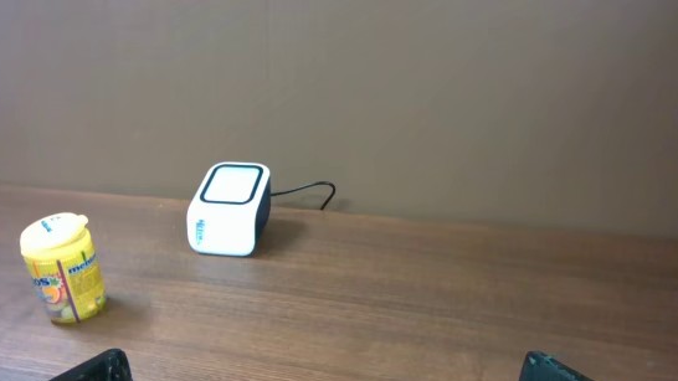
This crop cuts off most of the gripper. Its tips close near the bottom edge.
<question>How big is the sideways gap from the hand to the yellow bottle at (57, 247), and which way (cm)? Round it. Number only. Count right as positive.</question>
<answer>-24</answer>
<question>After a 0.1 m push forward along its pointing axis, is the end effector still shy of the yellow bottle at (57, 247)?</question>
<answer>Yes.</answer>
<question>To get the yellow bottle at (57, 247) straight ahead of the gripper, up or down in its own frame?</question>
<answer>down</answer>
